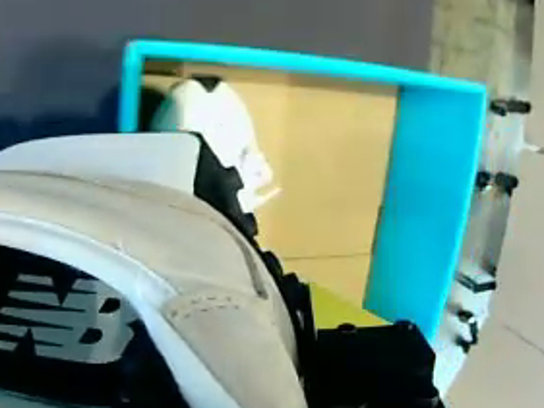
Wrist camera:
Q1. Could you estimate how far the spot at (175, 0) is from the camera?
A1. Approximately 0.35 m.

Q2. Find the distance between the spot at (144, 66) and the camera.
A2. Depth: 0.35 m.

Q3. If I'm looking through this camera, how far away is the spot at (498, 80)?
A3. It's roughly 1.47 m from the lens.

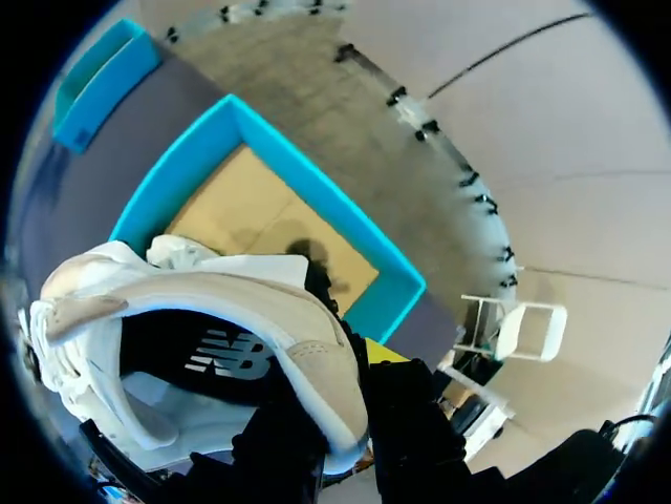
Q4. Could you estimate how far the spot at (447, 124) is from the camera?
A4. Approximately 1.21 m.

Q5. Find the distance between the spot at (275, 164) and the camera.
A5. Depth: 0.30 m.

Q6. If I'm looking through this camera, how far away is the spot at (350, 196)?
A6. It's roughly 1.19 m from the lens.

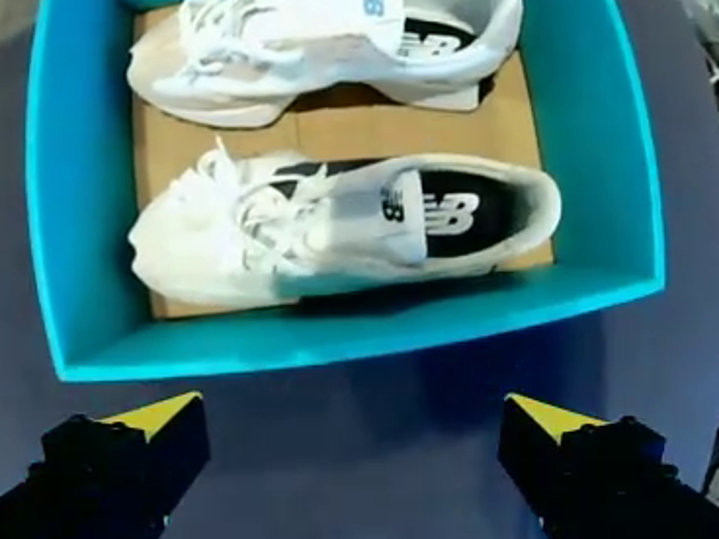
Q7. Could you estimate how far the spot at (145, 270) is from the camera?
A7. Approximately 0.26 m.

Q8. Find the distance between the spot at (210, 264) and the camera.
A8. Depth: 0.25 m.

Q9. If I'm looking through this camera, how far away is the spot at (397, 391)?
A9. It's roughly 0.35 m from the lens.

